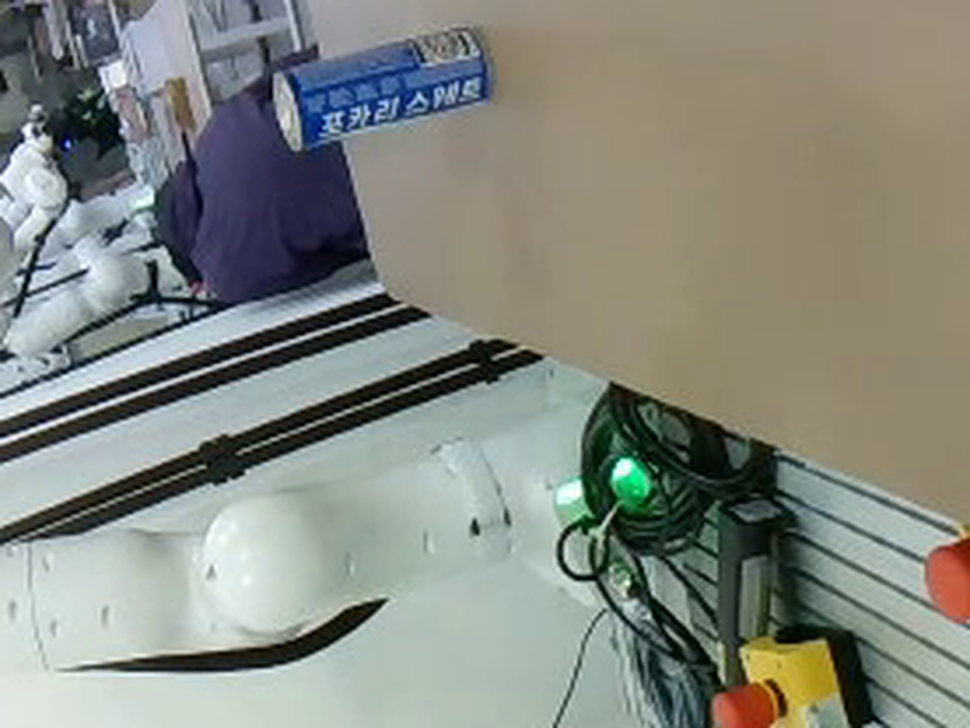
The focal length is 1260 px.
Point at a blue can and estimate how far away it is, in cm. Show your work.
Pixel: (379, 92)
Edge pixels: (278, 115), (487, 58)
Size in the image = sqrt((487 - 278)**2 + (115 - 58)**2) = 217 px
True size ~ 14.0 cm
Depth = focal length * true size / size in the image = 1260 * 14.0 / 217 = 81.3 cm
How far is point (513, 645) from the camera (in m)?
1.906
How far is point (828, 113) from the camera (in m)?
0.480
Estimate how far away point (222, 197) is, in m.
2.154
